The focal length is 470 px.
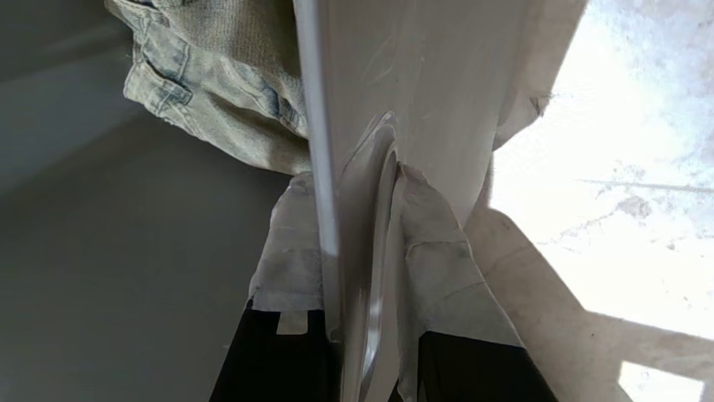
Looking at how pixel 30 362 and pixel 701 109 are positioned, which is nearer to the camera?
pixel 30 362

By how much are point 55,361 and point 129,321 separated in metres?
0.042

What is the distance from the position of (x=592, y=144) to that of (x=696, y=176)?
0.078 metres

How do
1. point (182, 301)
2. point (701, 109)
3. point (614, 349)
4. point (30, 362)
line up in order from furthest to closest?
point (614, 349) → point (701, 109) → point (182, 301) → point (30, 362)

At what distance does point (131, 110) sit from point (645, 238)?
46.8cm

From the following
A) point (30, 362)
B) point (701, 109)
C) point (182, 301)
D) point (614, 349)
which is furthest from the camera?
point (614, 349)

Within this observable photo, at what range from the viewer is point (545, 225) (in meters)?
0.459

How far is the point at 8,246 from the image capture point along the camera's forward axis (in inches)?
11.56

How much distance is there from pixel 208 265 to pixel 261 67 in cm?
13.7

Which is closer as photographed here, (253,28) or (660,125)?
(253,28)

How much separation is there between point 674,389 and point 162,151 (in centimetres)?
53.3

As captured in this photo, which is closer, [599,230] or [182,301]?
[182,301]

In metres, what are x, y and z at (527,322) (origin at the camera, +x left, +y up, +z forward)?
(-0.177, -0.128, 0.510)

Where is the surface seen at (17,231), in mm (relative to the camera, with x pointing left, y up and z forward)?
(236, -21, 305)

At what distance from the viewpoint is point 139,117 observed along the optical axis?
415mm

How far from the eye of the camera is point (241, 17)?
25.2 centimetres

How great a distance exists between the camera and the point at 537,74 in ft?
1.338

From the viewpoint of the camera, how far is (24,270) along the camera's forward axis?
11.11 inches

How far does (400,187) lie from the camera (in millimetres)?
116

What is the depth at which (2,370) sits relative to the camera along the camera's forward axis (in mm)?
226

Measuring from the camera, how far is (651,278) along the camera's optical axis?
0.443 metres

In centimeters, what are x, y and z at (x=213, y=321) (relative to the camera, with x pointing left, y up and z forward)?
(8.6, -7.2, 27.4)

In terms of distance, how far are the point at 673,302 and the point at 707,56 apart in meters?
0.214
